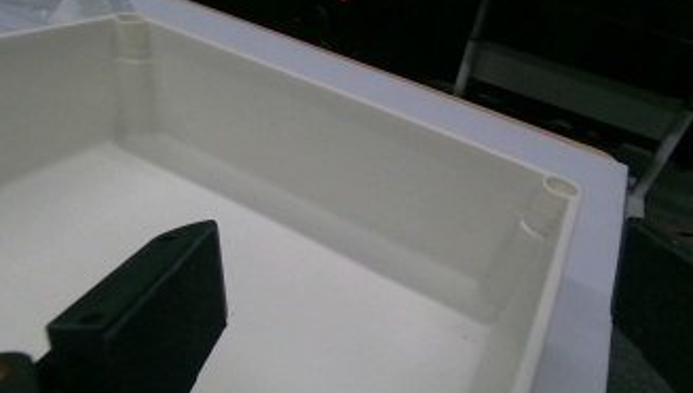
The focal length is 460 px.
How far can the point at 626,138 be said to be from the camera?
83.07 inches

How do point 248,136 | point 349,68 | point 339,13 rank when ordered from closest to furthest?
1. point 248,136
2. point 349,68
3. point 339,13

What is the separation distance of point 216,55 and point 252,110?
39 mm

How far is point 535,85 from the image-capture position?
5.908ft

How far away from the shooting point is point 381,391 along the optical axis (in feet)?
0.67

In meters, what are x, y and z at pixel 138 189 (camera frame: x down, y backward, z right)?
(-0.004, -0.293, -0.128)

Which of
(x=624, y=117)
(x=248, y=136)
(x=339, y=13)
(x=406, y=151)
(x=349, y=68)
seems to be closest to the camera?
(x=406, y=151)

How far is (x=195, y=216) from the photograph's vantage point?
0.915 ft

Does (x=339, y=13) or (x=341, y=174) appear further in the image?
(x=339, y=13)

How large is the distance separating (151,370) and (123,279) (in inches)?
0.56

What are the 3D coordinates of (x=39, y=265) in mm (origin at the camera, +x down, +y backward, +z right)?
(34, -235, -151)

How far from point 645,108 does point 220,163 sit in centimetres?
181.5

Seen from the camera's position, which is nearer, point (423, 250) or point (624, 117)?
point (423, 250)

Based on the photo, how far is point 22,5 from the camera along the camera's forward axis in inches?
15.63

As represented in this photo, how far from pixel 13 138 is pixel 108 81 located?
2.60 inches

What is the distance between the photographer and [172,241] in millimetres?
85

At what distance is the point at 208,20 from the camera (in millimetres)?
554

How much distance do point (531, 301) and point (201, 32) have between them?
1.553 ft

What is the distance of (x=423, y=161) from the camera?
9.74 inches

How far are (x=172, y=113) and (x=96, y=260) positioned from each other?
0.409 ft

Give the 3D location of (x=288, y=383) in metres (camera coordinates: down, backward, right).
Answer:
(0.082, -0.201, -0.025)

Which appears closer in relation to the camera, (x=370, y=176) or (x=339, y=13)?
(x=370, y=176)

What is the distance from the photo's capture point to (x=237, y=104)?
0.30m
